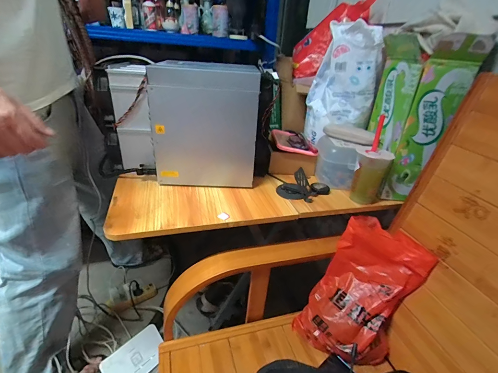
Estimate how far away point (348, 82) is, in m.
0.77
